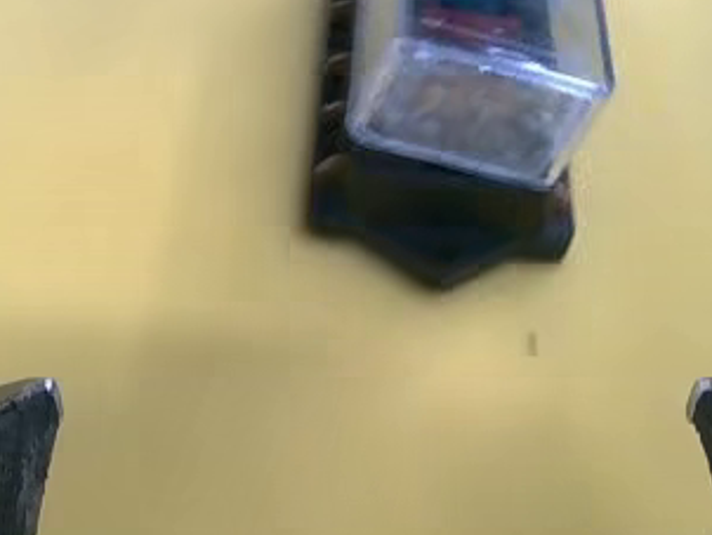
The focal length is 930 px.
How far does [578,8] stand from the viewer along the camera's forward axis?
0.171m

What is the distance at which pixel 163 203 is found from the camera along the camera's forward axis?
179 mm

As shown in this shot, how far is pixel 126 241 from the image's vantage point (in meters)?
0.172

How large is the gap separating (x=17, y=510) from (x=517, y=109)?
11.0 cm

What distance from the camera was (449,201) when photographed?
17.4cm

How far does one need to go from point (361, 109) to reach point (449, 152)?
0.017m

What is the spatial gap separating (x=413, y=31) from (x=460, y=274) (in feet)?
0.145

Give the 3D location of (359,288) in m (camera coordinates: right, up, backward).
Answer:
(0.000, -0.004, -0.173)

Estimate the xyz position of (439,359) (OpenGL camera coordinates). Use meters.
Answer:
(0.014, -0.016, -0.165)

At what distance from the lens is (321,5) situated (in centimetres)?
21.8

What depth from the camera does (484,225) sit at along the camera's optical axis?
17.6 centimetres

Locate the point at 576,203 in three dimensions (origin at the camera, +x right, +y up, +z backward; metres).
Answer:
(0.044, 0.013, -0.194)

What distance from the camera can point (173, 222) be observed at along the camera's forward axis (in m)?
0.177

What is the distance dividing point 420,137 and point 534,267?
3.5 centimetres

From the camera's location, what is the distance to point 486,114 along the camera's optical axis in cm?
16.4

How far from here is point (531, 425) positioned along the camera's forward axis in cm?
15.5

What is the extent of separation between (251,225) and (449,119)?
0.043 metres
